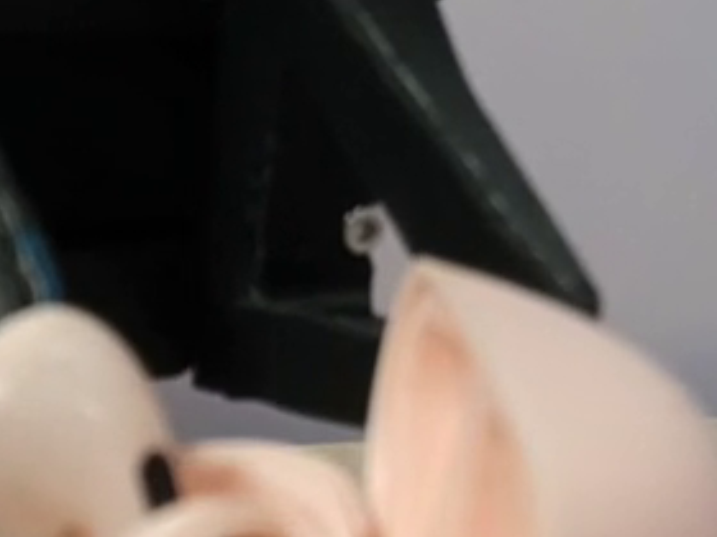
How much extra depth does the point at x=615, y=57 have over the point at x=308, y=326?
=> 644 mm
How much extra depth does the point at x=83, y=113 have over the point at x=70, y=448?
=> 76 mm
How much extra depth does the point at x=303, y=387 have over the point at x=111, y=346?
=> 65 mm
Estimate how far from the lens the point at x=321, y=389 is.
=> 150 mm
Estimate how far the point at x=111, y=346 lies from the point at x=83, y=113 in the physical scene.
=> 79 mm
